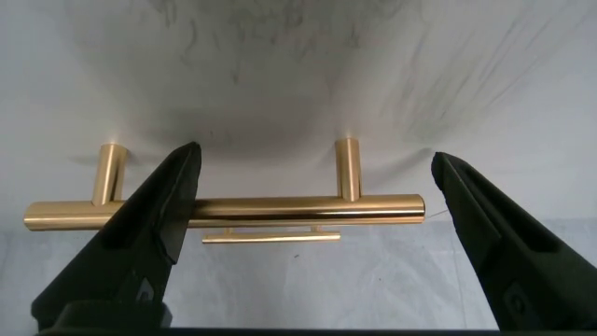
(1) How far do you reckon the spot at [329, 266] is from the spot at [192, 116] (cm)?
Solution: Around 44.1 centimeters.
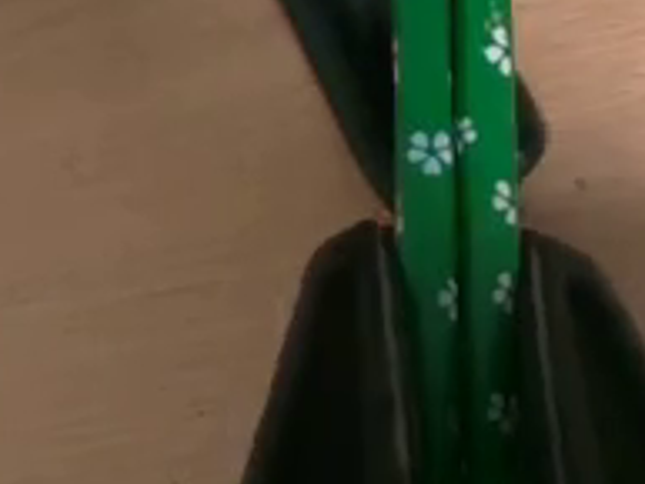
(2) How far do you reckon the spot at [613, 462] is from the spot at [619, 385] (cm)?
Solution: Around 1.0 centimeters.
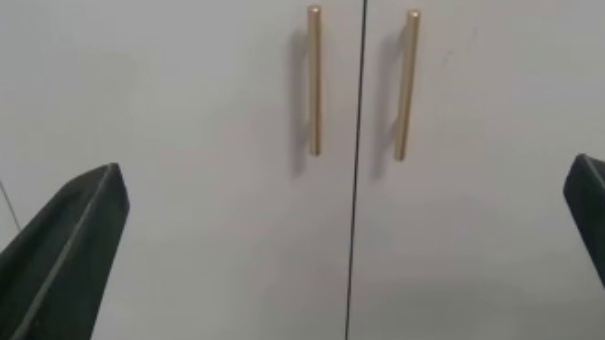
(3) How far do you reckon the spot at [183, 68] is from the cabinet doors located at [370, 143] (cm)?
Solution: Around 19.5 centimeters.
